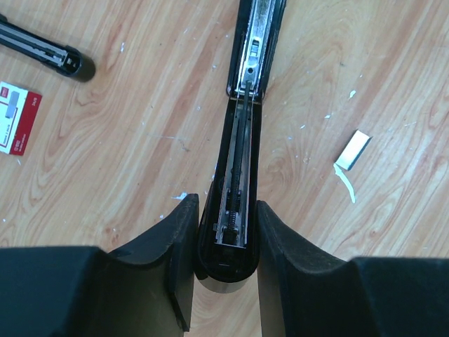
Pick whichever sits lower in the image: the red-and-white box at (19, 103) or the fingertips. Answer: the fingertips
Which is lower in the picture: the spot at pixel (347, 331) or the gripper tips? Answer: the spot at pixel (347, 331)
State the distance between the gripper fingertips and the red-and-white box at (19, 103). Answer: ~26.0 cm
